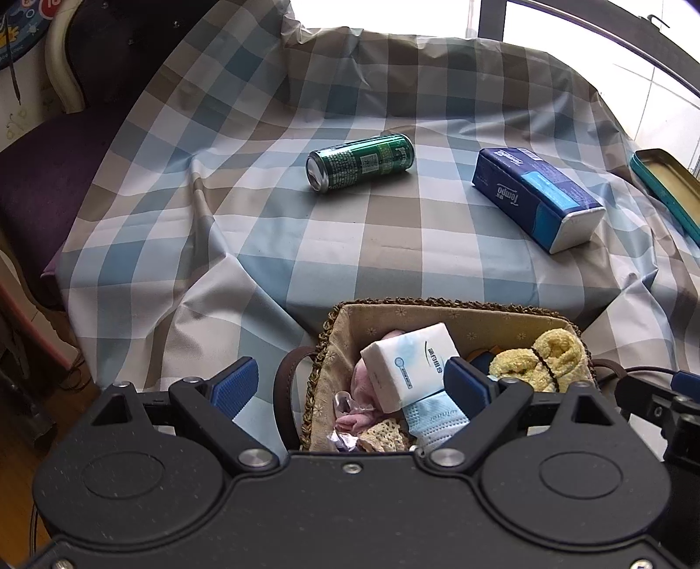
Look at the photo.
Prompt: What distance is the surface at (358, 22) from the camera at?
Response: The camera is 68.0 cm from the surface at (358, 22).

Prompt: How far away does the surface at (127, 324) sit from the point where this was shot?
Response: Roughly 31.1 cm from the viewpoint.

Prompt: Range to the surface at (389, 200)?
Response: Close to 39.6 cm.

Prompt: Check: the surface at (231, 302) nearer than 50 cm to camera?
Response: yes

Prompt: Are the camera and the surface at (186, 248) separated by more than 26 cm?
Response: yes

